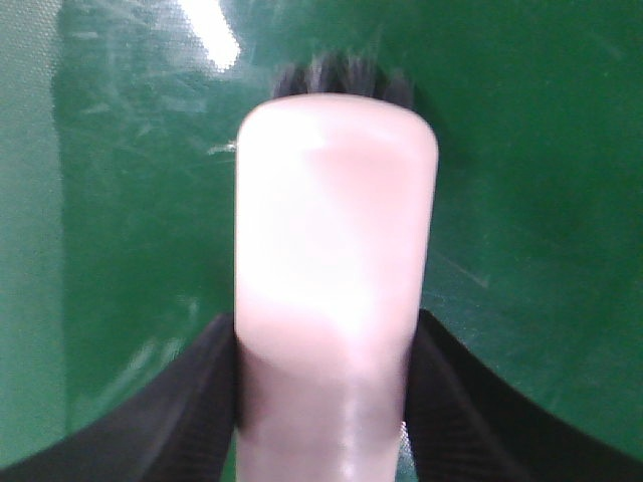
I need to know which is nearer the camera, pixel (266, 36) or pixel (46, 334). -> pixel (266, 36)
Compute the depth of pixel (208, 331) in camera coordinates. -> 107 millimeters
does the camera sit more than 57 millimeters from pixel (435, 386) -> yes
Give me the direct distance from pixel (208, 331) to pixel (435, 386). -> 49 millimeters
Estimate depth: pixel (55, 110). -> 151 millimeters
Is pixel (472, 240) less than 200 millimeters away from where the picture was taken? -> yes
